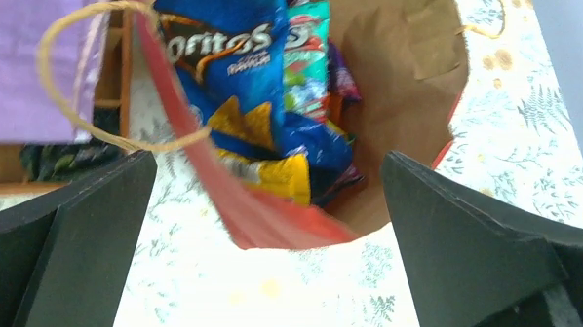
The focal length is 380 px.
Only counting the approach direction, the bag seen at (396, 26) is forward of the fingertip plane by 0.222 metres.
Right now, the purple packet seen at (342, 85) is 0.282 metres from the gripper tips.
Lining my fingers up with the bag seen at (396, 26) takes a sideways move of 0.123 metres to the right.
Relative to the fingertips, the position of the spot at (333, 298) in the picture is lower.
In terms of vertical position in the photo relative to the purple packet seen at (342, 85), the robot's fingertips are further down.
